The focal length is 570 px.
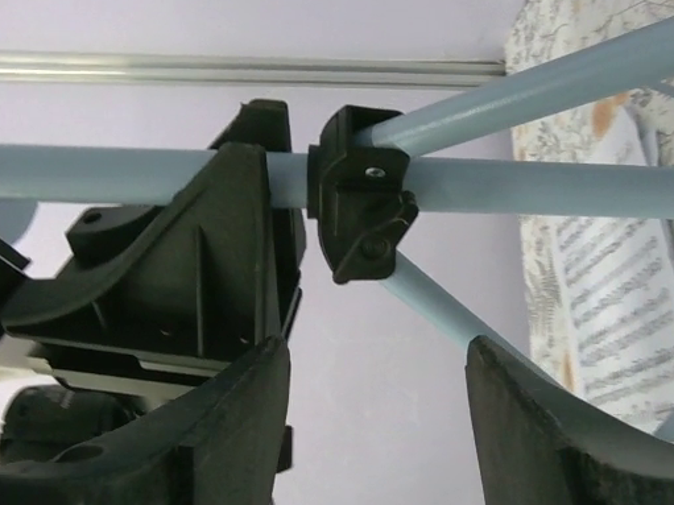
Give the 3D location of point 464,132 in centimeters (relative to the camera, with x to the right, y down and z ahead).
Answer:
(3.6, -3.3, 15.8)

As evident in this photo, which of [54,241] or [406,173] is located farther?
[54,241]

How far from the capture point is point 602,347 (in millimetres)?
521

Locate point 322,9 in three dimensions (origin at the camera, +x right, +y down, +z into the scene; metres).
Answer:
(-0.017, -0.313, 0.755)

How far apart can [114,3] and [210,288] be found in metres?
0.675

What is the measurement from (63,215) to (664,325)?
0.728 meters

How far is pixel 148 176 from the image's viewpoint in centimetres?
19.1

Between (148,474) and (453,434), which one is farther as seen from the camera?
(453,434)

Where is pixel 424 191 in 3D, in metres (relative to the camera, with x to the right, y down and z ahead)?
(0.030, -0.020, 0.191)

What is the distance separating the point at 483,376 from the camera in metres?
0.121

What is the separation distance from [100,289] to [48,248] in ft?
2.133

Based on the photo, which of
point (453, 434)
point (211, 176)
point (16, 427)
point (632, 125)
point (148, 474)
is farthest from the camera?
point (453, 434)

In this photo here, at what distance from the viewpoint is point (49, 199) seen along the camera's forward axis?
0.198 m

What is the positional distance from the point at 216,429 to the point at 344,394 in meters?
0.677

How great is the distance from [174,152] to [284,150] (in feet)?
0.118

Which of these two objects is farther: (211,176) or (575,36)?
(575,36)

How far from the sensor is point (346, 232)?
0.178 m

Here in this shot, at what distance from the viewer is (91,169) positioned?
0.193 meters

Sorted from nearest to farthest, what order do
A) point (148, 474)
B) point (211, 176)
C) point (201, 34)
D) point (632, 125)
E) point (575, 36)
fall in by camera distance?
1. point (148, 474)
2. point (211, 176)
3. point (632, 125)
4. point (575, 36)
5. point (201, 34)

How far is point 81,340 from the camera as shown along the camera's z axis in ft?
0.699

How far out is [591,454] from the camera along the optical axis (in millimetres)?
66

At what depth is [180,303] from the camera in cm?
21.1
